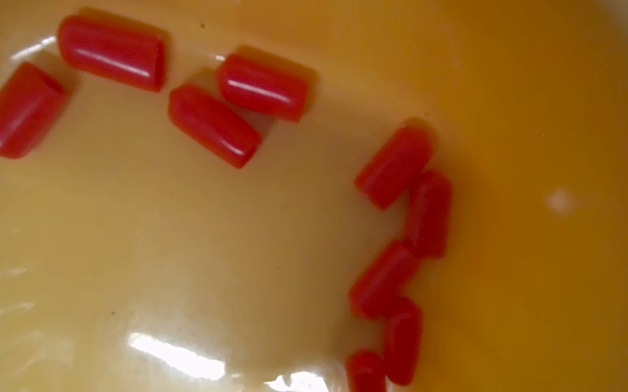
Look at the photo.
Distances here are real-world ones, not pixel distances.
<question>How far does pixel (64, 353) sit from pixel (5, 219)? Round it. Say it as you would aloud.</question>
<answer>Four centimetres</answer>
<question>How far does the camera sit from pixel (256, 154)? Round it. Say it as you would aloud.</question>
<answer>Eleven centimetres</answer>
<question>Pixel (302, 381) is how far from the camera? Round it. Say it as you would aloud.</question>
<answer>Eleven centimetres</answer>
<question>Give the depth of pixel (56, 47) relative to the camera. Round it. Say it as you would aloud.</question>
<answer>Ten centimetres</answer>
<question>What distance separates pixel (262, 207) from the camera? Round it. Say it as you would aloud.</question>
<answer>Eleven centimetres</answer>
